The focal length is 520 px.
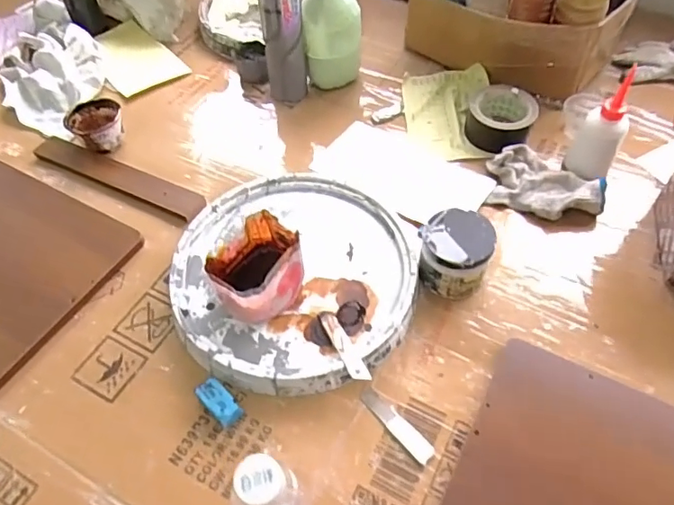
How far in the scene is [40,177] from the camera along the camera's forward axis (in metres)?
0.74

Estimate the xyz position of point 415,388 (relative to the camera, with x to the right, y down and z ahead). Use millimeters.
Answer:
(86, 149, 569)

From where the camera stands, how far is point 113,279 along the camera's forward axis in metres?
0.66

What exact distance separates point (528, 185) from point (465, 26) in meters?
0.27

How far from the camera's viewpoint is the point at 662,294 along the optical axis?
62.3 centimetres

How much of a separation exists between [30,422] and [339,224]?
0.41 meters

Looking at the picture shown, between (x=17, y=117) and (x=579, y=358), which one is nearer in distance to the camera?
(x=579, y=358)

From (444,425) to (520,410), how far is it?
0.08m

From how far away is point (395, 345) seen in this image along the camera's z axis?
592 mm

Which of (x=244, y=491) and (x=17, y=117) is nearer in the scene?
(x=244, y=491)

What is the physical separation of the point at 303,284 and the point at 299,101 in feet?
1.14

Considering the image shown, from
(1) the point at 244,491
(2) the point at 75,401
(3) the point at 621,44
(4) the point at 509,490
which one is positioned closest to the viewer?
(1) the point at 244,491

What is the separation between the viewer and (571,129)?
0.78 m

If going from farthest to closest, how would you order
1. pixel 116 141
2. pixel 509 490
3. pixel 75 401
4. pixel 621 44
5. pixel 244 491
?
pixel 621 44
pixel 116 141
pixel 75 401
pixel 509 490
pixel 244 491

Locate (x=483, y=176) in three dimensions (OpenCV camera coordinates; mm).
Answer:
(209, -108, 741)

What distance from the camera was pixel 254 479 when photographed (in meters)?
0.34

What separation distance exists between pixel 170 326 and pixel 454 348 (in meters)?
0.34

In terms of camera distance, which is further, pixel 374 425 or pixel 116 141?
pixel 116 141

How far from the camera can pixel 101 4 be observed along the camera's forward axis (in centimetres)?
94.1

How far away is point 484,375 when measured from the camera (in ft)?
1.88

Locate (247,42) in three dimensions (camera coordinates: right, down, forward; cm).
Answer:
(-15.0, -35.3, 87.6)

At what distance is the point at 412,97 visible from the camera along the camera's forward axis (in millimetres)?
826

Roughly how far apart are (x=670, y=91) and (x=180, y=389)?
0.85 m
